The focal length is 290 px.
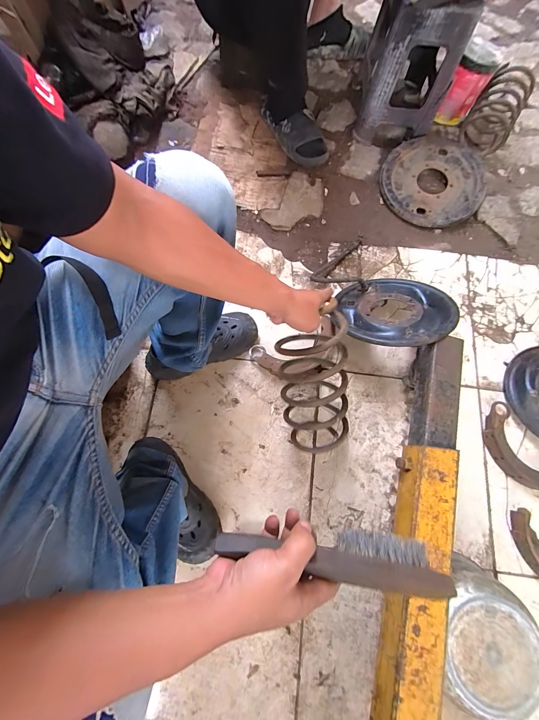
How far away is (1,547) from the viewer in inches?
10.52

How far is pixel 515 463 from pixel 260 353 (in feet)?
2.091

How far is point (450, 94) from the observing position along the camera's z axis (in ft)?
3.077

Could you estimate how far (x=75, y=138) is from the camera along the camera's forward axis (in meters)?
0.213

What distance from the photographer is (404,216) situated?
0.901m

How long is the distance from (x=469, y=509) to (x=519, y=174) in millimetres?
1029

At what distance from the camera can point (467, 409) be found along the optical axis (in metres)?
0.734

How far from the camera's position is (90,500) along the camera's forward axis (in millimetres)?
305

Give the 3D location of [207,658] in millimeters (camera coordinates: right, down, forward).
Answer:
(-128, 613, 578)

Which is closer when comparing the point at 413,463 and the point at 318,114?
the point at 413,463

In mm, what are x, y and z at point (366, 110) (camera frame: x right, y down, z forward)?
(291, -754, 910)

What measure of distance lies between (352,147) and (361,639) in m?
1.341

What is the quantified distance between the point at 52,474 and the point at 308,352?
14.97 inches

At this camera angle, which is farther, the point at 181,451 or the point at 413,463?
the point at 181,451

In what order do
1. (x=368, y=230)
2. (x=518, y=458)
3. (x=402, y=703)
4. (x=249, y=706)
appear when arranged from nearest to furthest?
(x=402, y=703) < (x=249, y=706) < (x=518, y=458) < (x=368, y=230)

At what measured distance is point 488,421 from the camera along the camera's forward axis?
715 mm

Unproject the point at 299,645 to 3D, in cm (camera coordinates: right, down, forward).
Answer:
(5.8, 57.4, 57.6)

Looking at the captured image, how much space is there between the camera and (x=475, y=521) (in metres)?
0.660

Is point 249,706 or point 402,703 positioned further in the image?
point 249,706

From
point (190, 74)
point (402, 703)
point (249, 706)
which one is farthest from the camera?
point (190, 74)

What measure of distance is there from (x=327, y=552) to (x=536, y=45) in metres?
1.897

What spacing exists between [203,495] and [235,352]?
33.7 cm

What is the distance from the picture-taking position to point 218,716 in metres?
0.539
